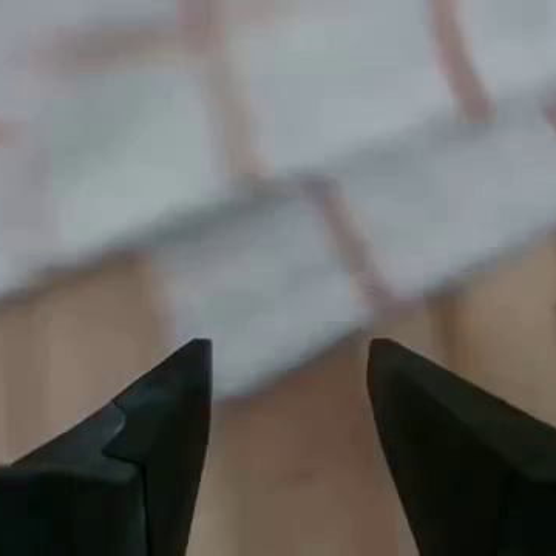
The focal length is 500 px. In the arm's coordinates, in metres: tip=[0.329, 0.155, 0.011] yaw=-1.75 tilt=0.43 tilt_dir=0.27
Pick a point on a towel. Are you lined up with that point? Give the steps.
Towel: pixel (266, 201)
Spot straight below the gripper: (303, 350)
Offset right in the image ≈ -0.009 m
Offset up in the image ≈ 0.039 m
Image right, in the arm's axes = (cos(yaw), sin(yaw)) = (cos(-1.75), sin(-1.75)) = (-0.178, -0.984)
Image up, in the arm's axes = (-sin(yaw), cos(yaw)) = (0.984, -0.178)
Move = offset right × image right + offset up × image up = -0.009 × (-0.178, -0.984) + 0.039 × (0.984, -0.178) = (0.040, 0.002) m
Target = tip + move = (0.329, 0.155) + (0.040, 0.002) = (0.369, 0.157) m
Distance to move = √(0.040² + 0.002²) = 0.040 m
Lined up (within 0.02 m)? 0.040 ≥ 0.02, so no
